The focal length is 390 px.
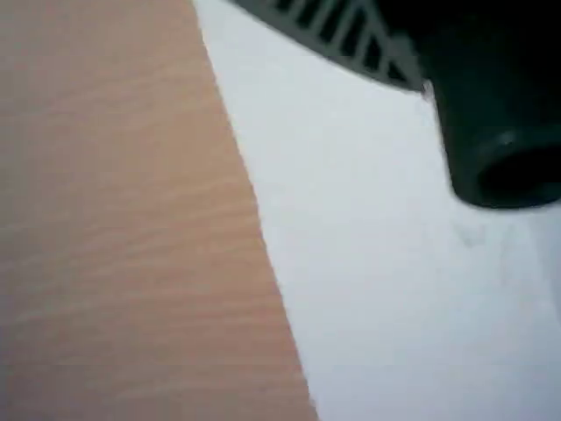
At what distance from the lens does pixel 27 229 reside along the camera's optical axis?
0.28m

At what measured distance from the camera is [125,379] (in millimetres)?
268

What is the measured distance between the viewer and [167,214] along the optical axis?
284 millimetres

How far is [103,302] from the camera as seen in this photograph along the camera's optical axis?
27.4 cm

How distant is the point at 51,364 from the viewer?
267 millimetres

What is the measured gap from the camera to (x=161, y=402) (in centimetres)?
26.7

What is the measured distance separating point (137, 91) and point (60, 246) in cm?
12.3

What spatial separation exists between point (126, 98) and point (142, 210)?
84 millimetres

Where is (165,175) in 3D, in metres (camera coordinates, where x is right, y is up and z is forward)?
(-0.090, 0.025, 0.287)

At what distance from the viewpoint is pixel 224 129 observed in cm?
29.3

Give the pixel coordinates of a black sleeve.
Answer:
(501,140)

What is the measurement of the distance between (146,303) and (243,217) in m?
0.09

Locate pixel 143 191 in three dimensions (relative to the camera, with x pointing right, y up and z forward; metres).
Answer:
(-0.105, 0.014, 0.285)

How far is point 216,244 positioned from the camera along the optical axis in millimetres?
283

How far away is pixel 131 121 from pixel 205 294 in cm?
13.7
